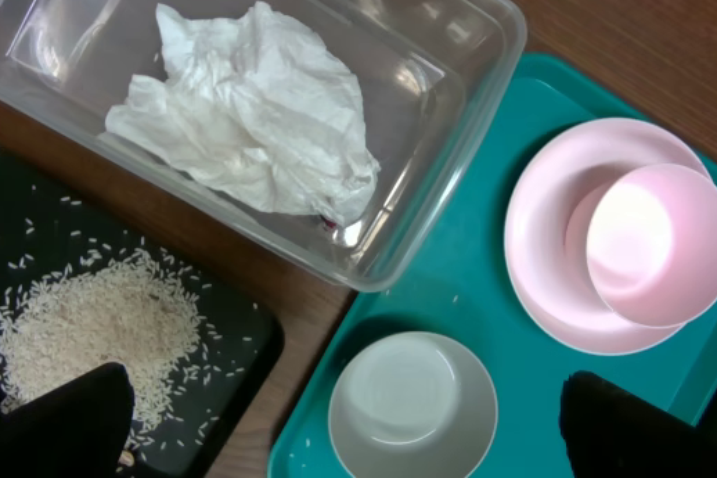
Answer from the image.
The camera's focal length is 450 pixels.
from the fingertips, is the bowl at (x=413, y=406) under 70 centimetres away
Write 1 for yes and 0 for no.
1
